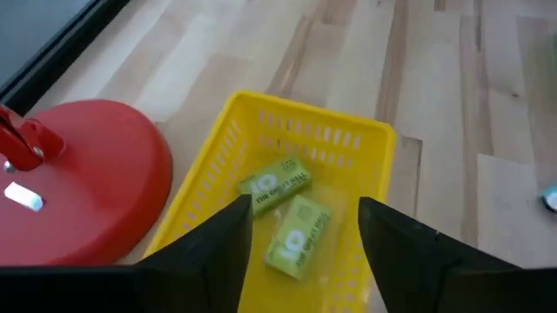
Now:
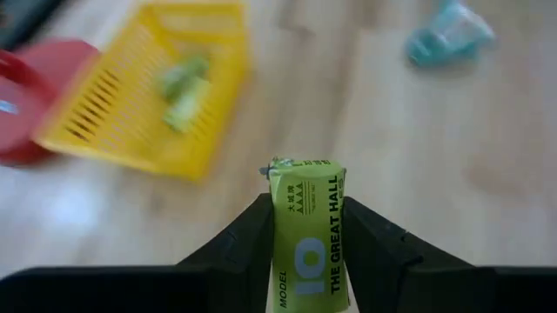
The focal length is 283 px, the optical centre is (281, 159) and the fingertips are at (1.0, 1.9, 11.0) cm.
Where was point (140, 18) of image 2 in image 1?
[231, 112]
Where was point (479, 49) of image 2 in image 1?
out of view
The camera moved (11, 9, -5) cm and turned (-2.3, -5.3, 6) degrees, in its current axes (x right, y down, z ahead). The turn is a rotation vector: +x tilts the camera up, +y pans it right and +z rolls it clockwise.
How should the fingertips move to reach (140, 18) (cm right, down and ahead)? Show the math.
In image 1: (231, 112)
Lens distortion: small
With the camera's turn undone = (231, 112) rotated by (2.3, 5.3, -6) degrees = (252, 105)
Disparity in x = 252 - 140 = 112 px
Pixels from centre = 252 - 281 = -29 px
Depth = (focal length · move right - pixels from centre · move ahead) / disparity = (283 · 11 - (-29) · (-5)) / 112 = (3113 - 145) / 112 = 2968 / 112 = 26.5 cm
Right of the camera ≈ -13.4 cm
Down from the camera ≈ -13.4 cm
Offset = (right, down, depth) - fingertips = (-13.4, -13.4, 26.5) - (1.0, 1.9, 11.0) = (-14.4, -15.3, 15.5) cm
Between the fingers? no
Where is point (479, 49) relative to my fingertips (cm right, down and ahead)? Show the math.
In image 1: out of view, so can't triangulate
Depth by eye ≈ 22.8 cm
Right of the camera ≈ 16.2 cm
Down from the camera ≈ -9.0 cm
Offset = (right, down, depth) - fingertips = (16.2, -9.0, 22.8) - (1.0, 1.9, 11.0) = (15.2, -10.9, 11.8) cm
Between the fingers? no
